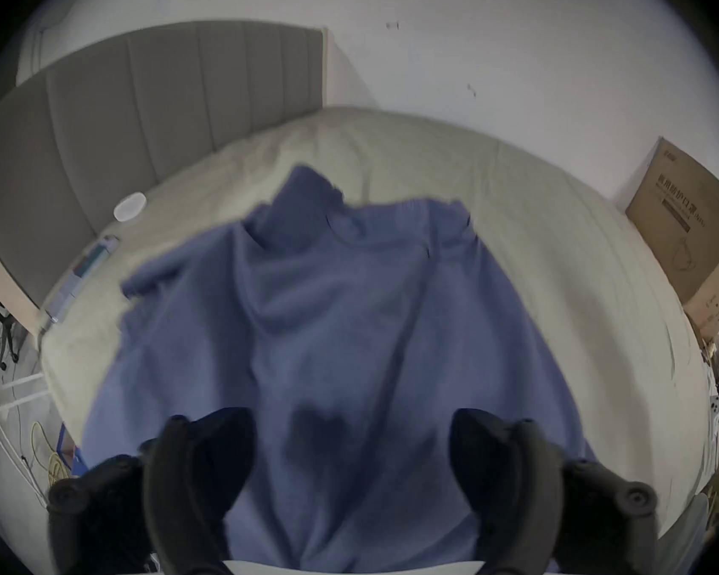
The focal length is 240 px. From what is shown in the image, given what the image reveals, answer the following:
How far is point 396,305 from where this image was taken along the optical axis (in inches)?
6.81

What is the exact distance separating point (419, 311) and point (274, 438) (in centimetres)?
13.4

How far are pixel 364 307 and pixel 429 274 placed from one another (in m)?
0.072

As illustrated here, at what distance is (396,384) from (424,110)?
1047mm

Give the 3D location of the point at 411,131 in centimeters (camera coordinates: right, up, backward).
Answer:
(14.3, 42.7, -56.6)

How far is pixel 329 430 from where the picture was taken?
0.401 feet

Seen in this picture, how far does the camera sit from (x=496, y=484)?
0.173 feet

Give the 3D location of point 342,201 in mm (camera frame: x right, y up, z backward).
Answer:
(-18, 96, -259)

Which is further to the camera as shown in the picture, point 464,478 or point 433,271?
point 433,271

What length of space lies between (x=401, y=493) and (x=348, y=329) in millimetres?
109

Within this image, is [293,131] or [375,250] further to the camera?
[293,131]

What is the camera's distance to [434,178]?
348mm

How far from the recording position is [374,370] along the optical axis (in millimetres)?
143

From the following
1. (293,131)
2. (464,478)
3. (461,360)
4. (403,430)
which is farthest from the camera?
(293,131)

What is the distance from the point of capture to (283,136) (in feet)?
1.580

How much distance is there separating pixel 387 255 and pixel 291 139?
418mm

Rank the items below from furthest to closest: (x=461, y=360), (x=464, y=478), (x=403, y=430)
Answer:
(x=461, y=360) > (x=403, y=430) > (x=464, y=478)

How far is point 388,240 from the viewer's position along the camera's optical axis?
222 millimetres

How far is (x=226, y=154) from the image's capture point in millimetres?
409

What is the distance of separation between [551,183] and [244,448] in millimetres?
791

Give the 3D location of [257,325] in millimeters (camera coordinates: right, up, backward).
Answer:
(-72, -27, -159)

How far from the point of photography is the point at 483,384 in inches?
5.75
